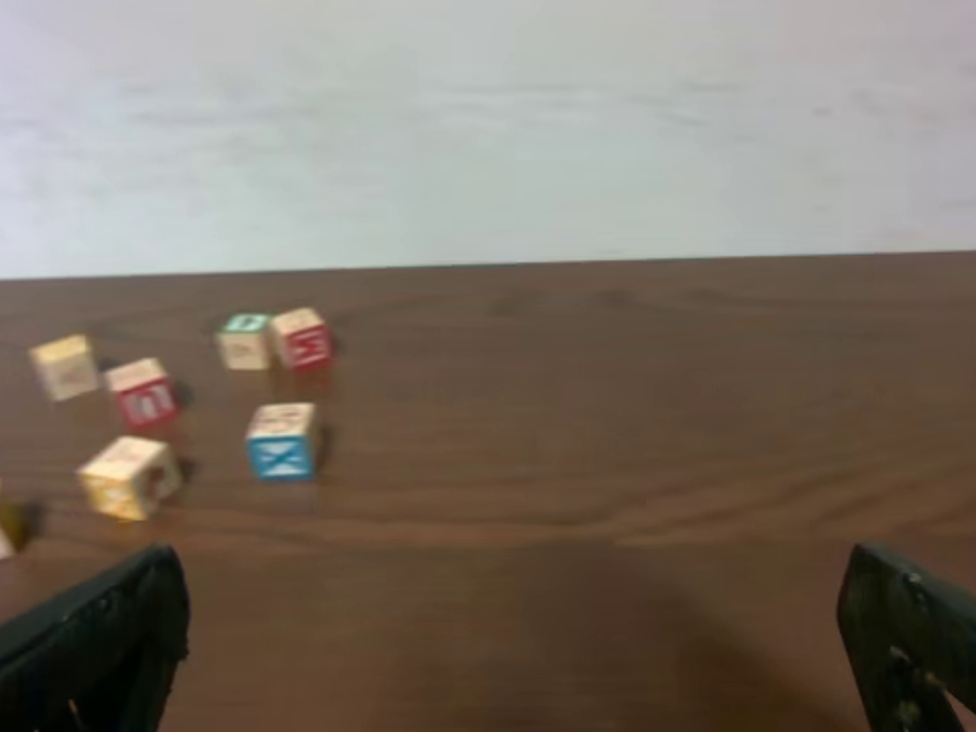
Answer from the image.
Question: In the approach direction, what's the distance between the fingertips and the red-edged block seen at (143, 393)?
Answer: ~286 mm

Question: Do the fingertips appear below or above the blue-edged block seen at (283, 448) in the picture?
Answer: below

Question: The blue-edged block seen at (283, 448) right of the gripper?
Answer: no

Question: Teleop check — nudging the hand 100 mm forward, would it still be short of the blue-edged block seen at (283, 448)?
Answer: yes

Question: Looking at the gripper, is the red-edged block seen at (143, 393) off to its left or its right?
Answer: left

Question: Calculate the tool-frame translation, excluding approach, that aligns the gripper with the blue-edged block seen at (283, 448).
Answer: left: 120 mm; down: 119 mm

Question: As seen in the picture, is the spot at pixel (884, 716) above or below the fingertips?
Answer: below

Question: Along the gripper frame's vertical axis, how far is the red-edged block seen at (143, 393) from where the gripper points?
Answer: down: 113 mm

